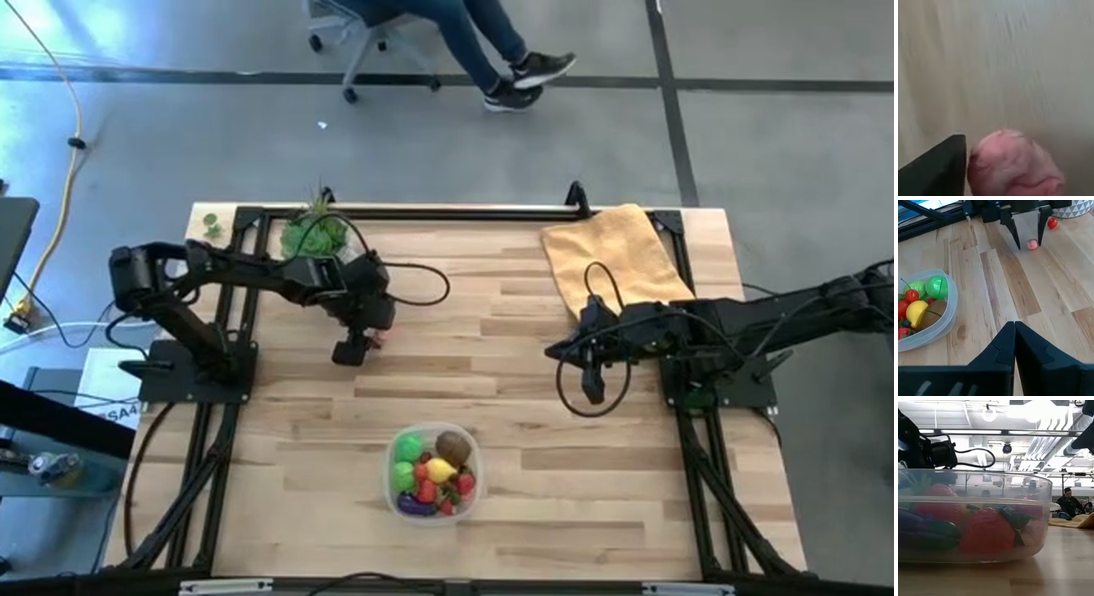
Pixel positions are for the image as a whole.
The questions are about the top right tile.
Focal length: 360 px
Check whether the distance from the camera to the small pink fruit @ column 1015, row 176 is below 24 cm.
yep
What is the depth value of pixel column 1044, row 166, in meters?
Estimated at 0.097 m.
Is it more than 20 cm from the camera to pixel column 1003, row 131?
nope
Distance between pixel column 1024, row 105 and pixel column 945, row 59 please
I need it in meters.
Roughly 0.029 m.
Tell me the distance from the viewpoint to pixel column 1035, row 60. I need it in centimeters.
11.3 cm from the camera.
